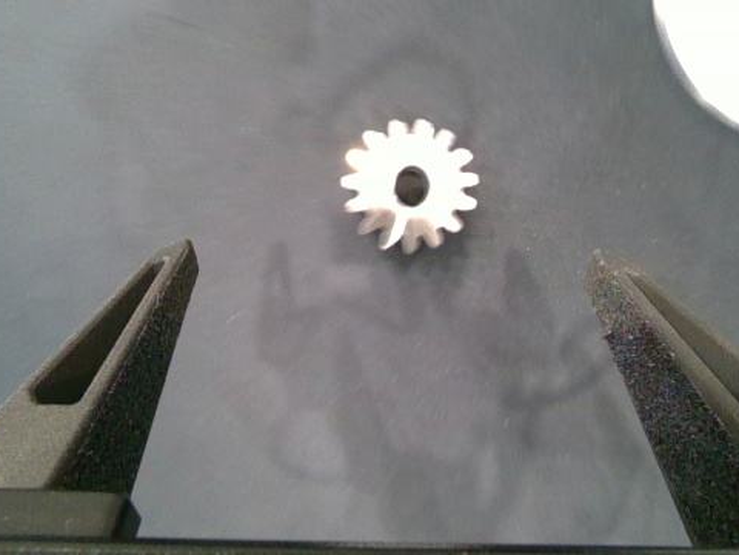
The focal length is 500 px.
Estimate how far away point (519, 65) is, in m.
0.214
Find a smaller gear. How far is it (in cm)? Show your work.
Position in the image: (408, 179)
Opposite edges: (393, 120), (424, 241)
Span in pixels = sqrt((424 - 393)**2 + (241 - 120)**2) = 125 px
Actual span ~ 4.8 cm
Distance from the camera = focal length * actual span / span in pixels = 500 * 4.8 / 125 = 19.2 cm
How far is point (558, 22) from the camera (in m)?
0.210
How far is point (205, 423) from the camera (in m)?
0.247
